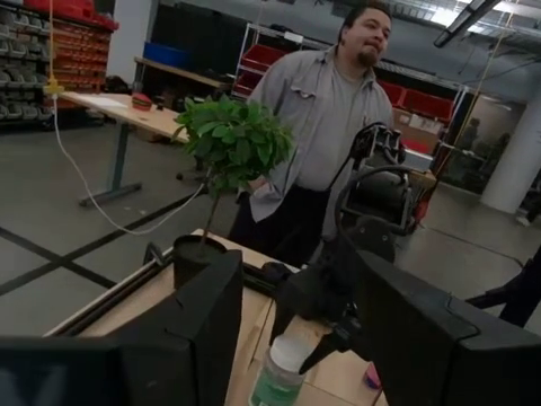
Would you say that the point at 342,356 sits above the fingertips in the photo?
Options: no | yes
no

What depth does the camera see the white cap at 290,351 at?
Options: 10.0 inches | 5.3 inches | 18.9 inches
18.9 inches

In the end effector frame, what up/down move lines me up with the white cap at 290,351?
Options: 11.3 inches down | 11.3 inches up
11.3 inches down

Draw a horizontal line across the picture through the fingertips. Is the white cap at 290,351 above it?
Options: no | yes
no

